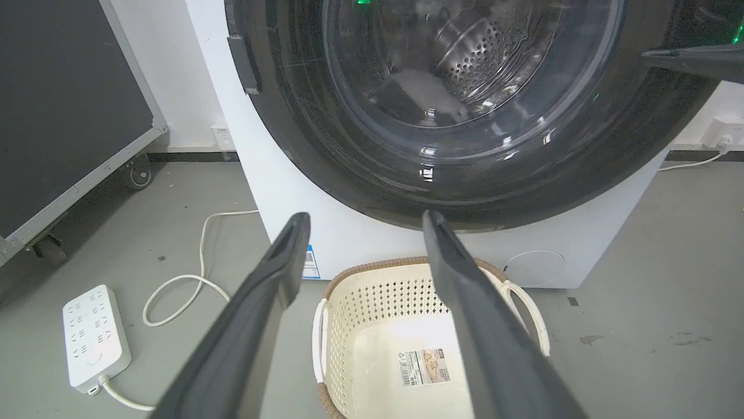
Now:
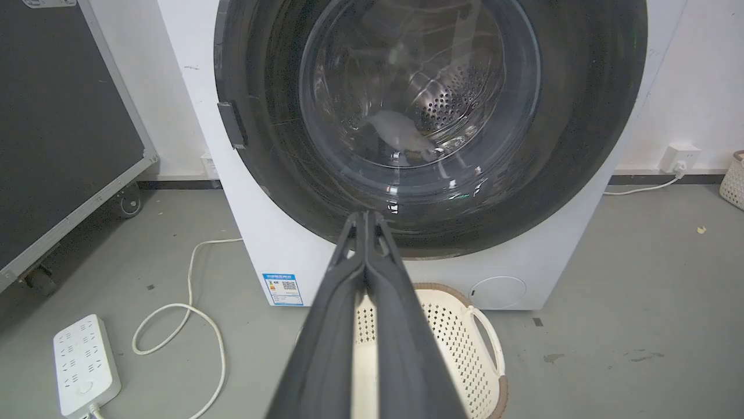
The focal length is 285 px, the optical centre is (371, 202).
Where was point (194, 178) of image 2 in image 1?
[205, 150]
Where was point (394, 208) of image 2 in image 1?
[428, 173]
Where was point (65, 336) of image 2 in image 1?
[74, 306]
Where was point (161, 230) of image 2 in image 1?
[172, 201]
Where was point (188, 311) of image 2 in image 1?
[200, 282]
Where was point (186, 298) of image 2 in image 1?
[198, 269]
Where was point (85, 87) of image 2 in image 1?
[89, 49]
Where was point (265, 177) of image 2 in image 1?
[282, 129]
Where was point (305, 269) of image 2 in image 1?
[326, 240]
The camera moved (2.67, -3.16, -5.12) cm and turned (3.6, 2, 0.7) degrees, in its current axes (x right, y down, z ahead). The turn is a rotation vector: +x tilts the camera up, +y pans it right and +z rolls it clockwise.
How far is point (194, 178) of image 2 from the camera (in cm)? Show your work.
Same point in image 1: (205, 150)
Lens distortion: small
Corrected for the turn = (205, 150) rotated by (-3.6, -2, -0.7) degrees = (193, 170)
Parallax in y = 170 - 178 = -8 px, too small to triangulate
Depth ~ 114.1 cm
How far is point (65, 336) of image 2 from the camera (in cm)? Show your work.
Same point in image 1: (74, 306)
Lens distortion: too large to triangulate
Depth ~ 62.0 cm
